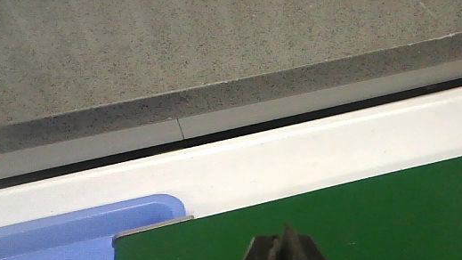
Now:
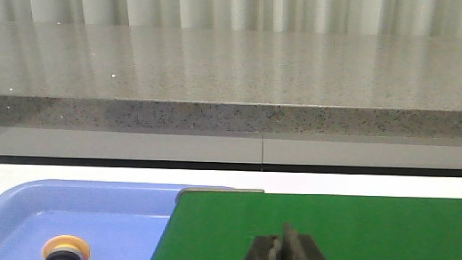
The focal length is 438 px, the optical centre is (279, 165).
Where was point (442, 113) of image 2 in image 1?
[344, 61]
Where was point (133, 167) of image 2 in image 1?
[57, 176]
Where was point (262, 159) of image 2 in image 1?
[183, 136]
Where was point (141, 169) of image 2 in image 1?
[66, 176]
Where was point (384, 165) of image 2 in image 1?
[300, 113]
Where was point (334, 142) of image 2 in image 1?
[248, 107]
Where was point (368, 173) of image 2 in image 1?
[287, 123]
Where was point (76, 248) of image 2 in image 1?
out of view
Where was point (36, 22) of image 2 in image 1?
out of view
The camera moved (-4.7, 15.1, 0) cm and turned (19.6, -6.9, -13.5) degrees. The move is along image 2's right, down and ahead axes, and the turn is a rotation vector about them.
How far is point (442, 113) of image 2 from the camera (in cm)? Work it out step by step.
Same point in image 1: (344, 61)
Lens distortion: small
Without the rotation = (344, 61) rotated by (-19.6, 6.9, 13.5) degrees = (403, 236)
Shift in y = 236 - 113 = 123 px
Pixels from centre = 236 - 165 = 71 px
Depth = (focal length * move down - pixels from centre * move ahead) / shift = (438 * 15.1 - 71 * 0) / 123 = (6613.8 - 0) / 123 = 6613.8 / 123 = 53.8 cm
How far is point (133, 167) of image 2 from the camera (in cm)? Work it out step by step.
Same point in image 1: (57, 176)
Lens distortion: small
Without the rotation = (57, 176) rotated by (-19.6, 6.9, 13.5) degrees = (97, 279)
Shift in y = 279 - 167 = 112 px
Pixels from centre = 279 - 165 = 114 px
Depth = (focal length * move down - pixels from centre * move ahead) / shift = (438 * 15.1 - 114 * 0) / 112 = (6613.8 - 0) / 112 = 6613.8 / 112 = 59.1 cm
